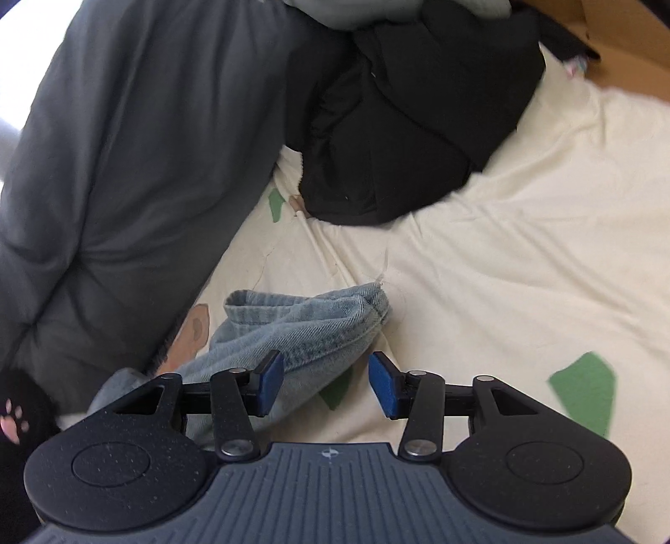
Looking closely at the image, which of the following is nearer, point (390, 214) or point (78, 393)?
point (390, 214)

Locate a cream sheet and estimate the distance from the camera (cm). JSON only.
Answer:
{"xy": [524, 251], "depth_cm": 17.7}

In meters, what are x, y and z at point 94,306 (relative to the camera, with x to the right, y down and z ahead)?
(-0.328, 0.035, 0.333)

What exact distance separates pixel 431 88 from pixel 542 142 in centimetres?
9.8

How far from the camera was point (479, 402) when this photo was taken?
0.237 feet

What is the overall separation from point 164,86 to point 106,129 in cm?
8.8

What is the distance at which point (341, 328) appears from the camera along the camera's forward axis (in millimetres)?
157

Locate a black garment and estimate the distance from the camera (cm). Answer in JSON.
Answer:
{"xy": [398, 126], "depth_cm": 22.7}

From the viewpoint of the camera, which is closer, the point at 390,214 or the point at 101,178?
the point at 390,214

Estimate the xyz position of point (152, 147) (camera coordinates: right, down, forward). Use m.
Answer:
(-0.218, -0.160, 0.303)

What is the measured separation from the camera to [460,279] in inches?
7.72

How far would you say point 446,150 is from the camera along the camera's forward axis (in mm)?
212

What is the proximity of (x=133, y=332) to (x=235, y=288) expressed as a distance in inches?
7.01

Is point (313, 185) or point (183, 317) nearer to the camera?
point (313, 185)

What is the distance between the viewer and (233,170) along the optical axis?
35.5 centimetres

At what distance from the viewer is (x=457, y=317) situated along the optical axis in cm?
18.8

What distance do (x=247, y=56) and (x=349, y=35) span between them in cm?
12.1

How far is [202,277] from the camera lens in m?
0.403

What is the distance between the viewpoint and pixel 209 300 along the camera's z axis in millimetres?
383
